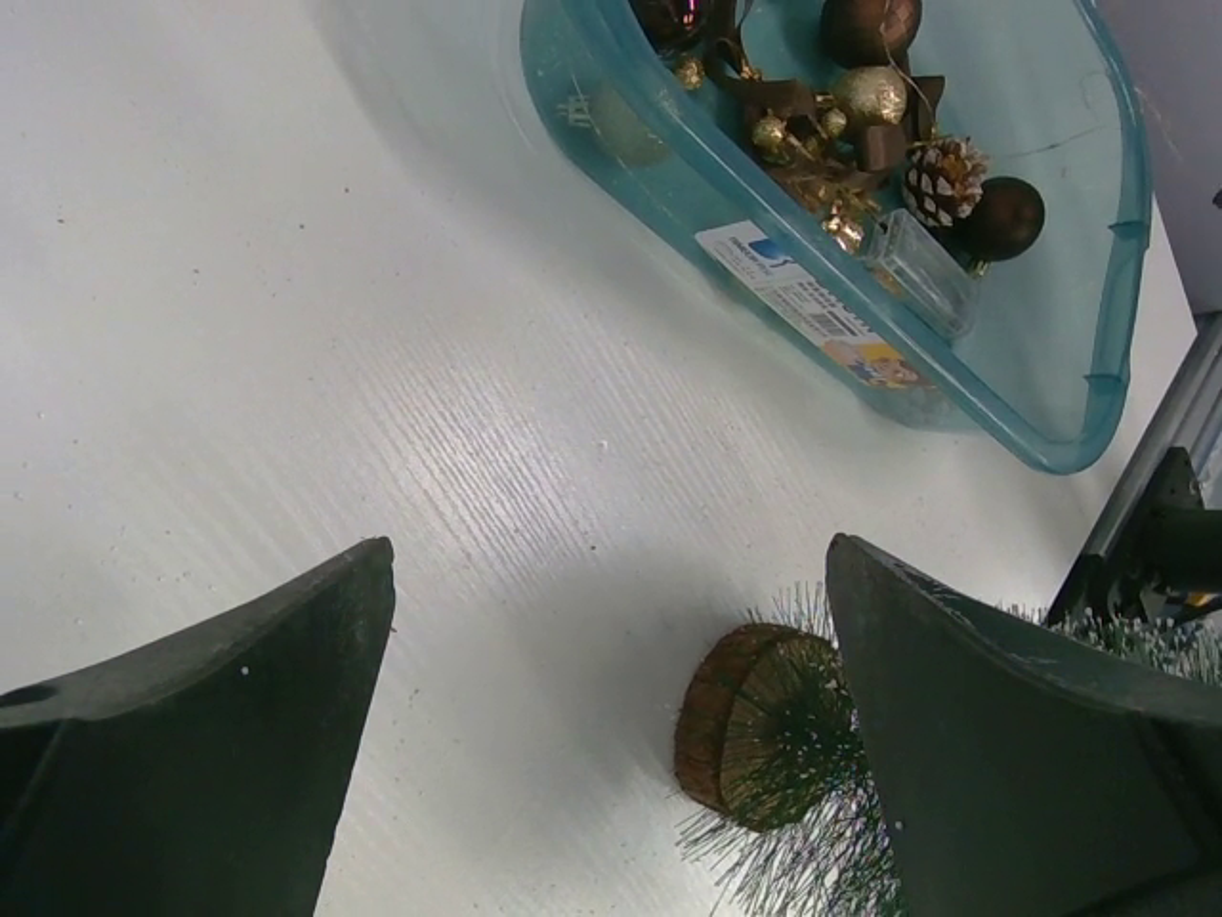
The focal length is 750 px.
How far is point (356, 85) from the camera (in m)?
0.248
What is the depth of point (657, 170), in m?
0.266
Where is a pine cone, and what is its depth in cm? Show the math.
Location: (944, 176)
Edge pixels: (903, 175), (980, 189)
Size in pixels = √((980 − 903)² + (189 − 175)²) = 78 px
True size ≈ 4.0 cm
Depth = focal length × true size ÷ size in pixels = 750 × 4.0 ÷ 78 = 38.5 cm
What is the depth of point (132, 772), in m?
0.068
